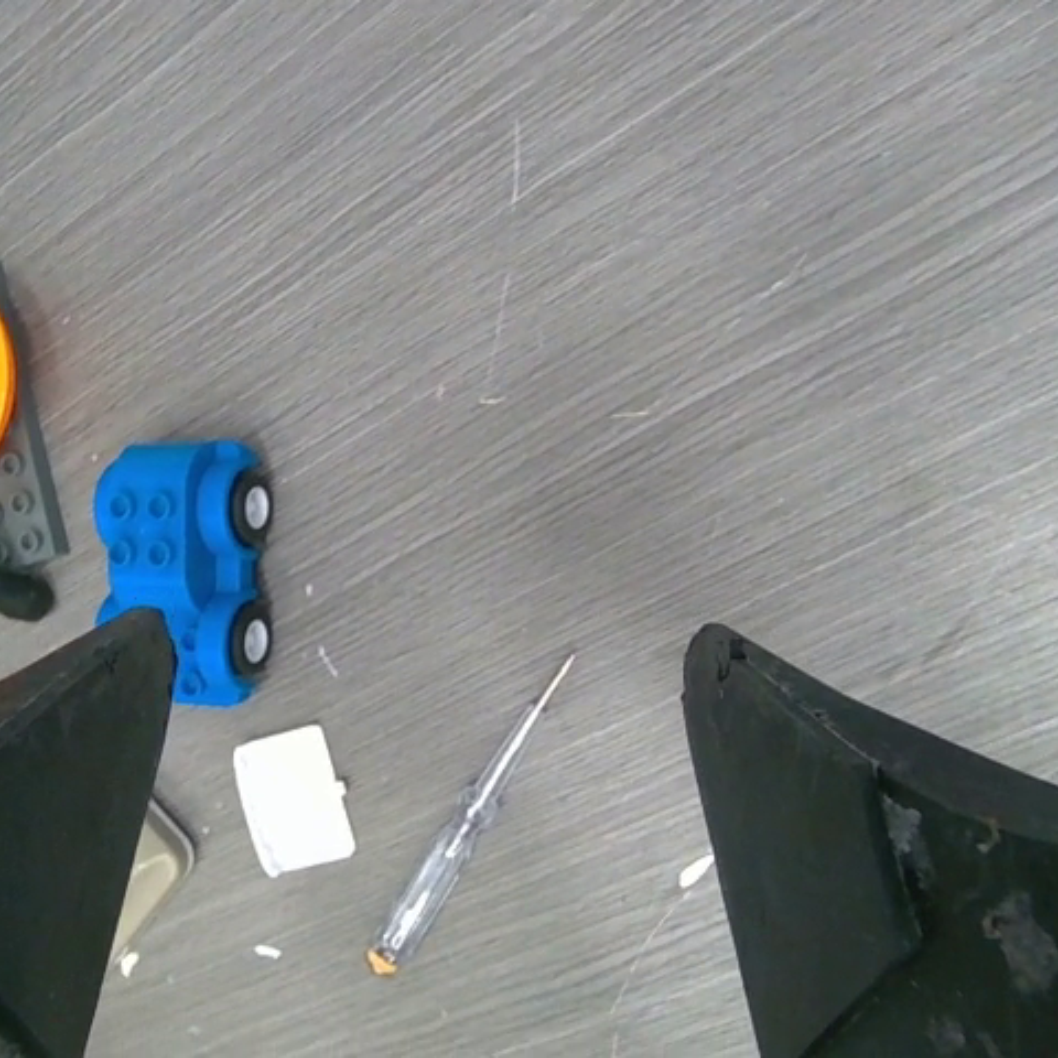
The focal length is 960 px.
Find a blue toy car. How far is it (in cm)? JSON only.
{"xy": [186, 501], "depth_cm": 32.7}
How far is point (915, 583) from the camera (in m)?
0.29
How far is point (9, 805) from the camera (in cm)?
9.5
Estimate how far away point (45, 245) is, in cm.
39.0
